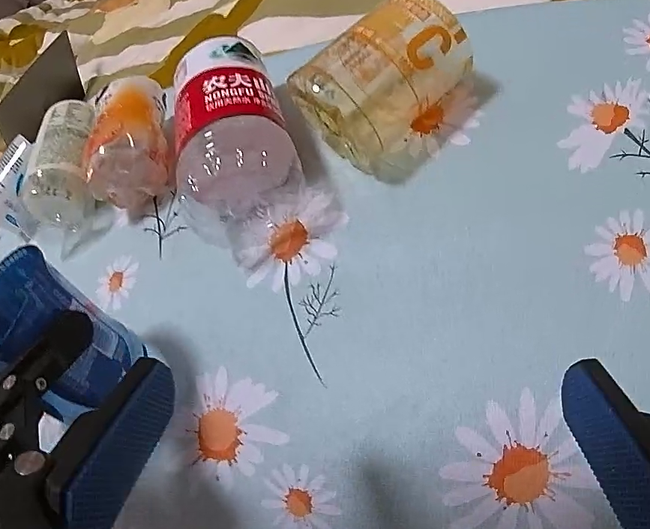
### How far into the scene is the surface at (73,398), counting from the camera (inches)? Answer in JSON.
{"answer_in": 7.2}

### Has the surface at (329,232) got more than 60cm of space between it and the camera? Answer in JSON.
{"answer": false}

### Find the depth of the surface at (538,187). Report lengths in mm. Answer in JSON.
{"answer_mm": 192}

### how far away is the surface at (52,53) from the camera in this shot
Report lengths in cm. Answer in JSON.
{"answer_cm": 78.6}

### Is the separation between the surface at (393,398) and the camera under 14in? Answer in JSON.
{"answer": true}

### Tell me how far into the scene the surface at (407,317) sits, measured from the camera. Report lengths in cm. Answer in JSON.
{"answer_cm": 19.4}

